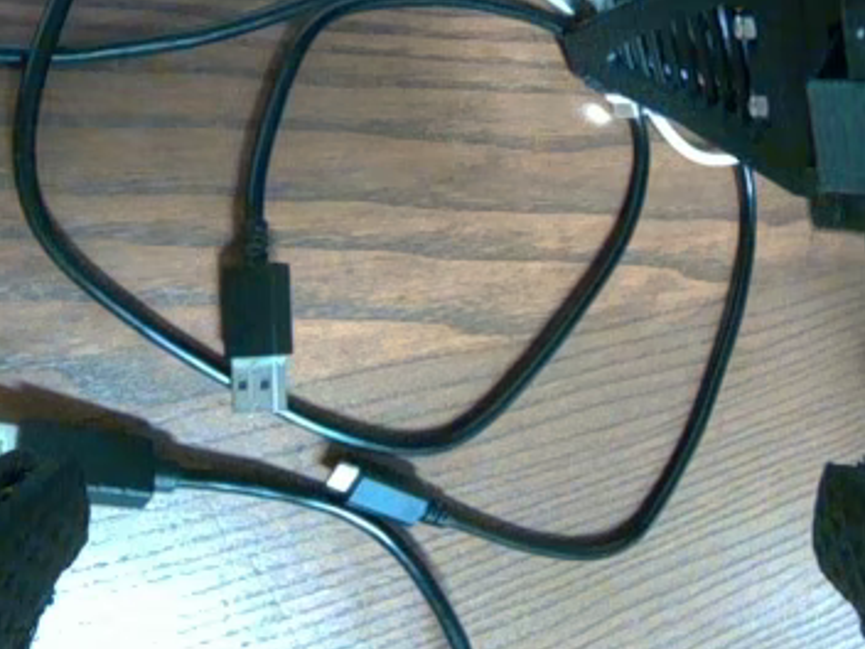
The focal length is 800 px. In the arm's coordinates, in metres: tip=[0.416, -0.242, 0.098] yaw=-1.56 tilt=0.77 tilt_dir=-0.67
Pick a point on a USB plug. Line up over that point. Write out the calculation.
USB plug: pixel (251, 320)
Going straight down, the gripper lands at: (218, 404)
Gap right in the image ≈ 0.005 m
Gap up in the image ≈ 0.019 m
Image right, in the arm's axes = (cos(yaw), sin(yaw)) = (cos(-1.56), sin(-1.56)) = (0.011, -1.000)
Image up, in the arm's axes = (-sin(yaw), cos(yaw)) = (1.000, 0.011)
Move = gap right × image right + gap up × image up = 0.005 × (0.011, -1.000) + 0.019 × (1.000, 0.011) = (0.019, -0.005) m
Goal = tip + move = (0.416, -0.242) + (0.019, -0.005) = (0.435, -0.247) m
Distance to move = √(0.019² + (-0.005)²) = 0.01965 m
Lined up already (within 0.02 m)? 0.01965 < 0.02, so yes
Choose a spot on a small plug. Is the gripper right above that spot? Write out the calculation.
Small plug: pixel (367, 495)
Going straight down, the gripper lands at: (218, 404)
Gap right in the image ≈ 0.037 m
Gap up in the image ≈ -0.024 m
Image right, in the arm's axes = (cos(yaw), sin(yaw)) = (cos(-1.56), sin(-1.56)) = (0.011, -1.000)
Image up, in the arm's axes = (-sin(yaw), cos(yaw)) = (1.000, 0.011)
Move = gap right × image right + gap up × image up = 0.037 × (0.011, -1.000) + (-0.024) × (1.000, 0.011) = (-0.024, -0.037) m
Goal = tip + move = (0.416, -0.242) + (-0.024, -0.037) = (0.392, -0.279) m
Distance to move = √((-0.024)² + (-0.037)²) = 0.044 m
Lined up (within 0.02 m)? 0.044 ≥ 0.02, so no
